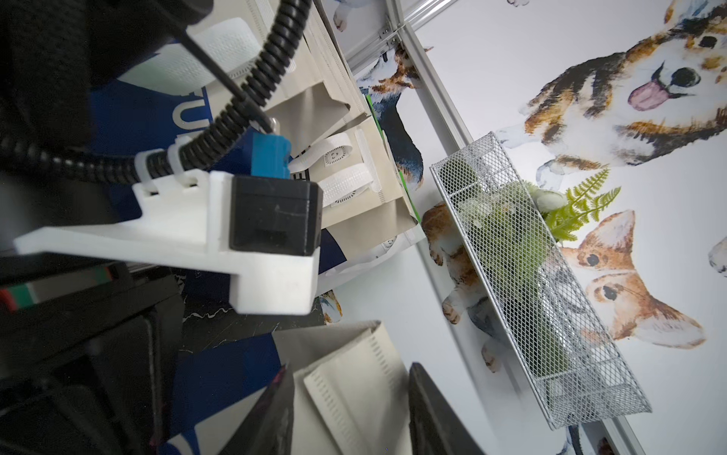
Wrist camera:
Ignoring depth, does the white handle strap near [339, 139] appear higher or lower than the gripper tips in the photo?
In the photo, the white handle strap near [339, 139] appears higher than the gripper tips.

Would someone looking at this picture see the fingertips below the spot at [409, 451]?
No.

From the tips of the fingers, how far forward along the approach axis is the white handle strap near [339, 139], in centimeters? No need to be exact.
Close to 23 centimeters.

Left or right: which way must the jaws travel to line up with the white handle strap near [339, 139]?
Left for the white handle strap near [339, 139].

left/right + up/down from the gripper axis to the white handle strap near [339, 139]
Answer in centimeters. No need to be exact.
Move the gripper 2 centimeters to the left and 5 centimeters up.

